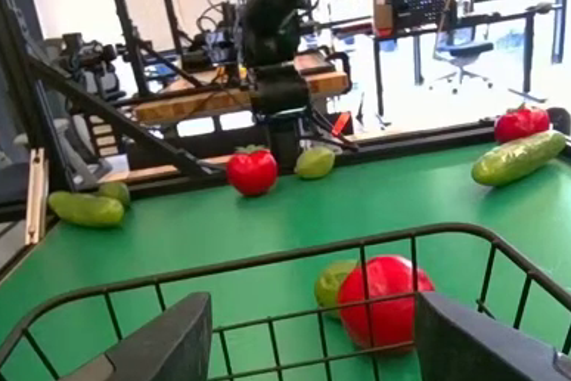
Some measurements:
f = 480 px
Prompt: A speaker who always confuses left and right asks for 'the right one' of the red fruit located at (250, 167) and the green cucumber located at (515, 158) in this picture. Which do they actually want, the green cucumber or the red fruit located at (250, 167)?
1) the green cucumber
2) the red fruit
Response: 2

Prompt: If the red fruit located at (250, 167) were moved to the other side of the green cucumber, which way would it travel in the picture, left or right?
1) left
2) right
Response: 2

